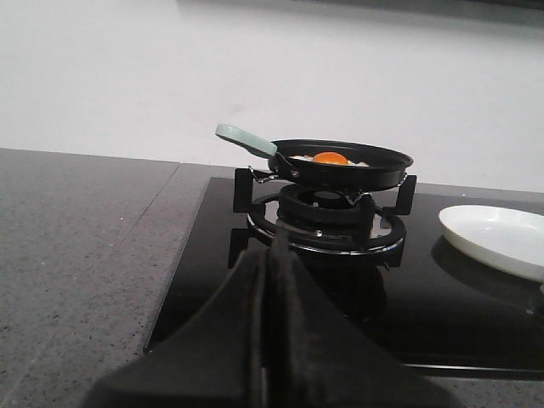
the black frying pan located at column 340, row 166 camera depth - 0.390 m.
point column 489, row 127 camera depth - 0.742 m.
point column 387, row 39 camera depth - 0.691 m.
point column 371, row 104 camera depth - 0.719 m.
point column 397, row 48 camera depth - 0.696 m.
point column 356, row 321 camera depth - 0.302 m.
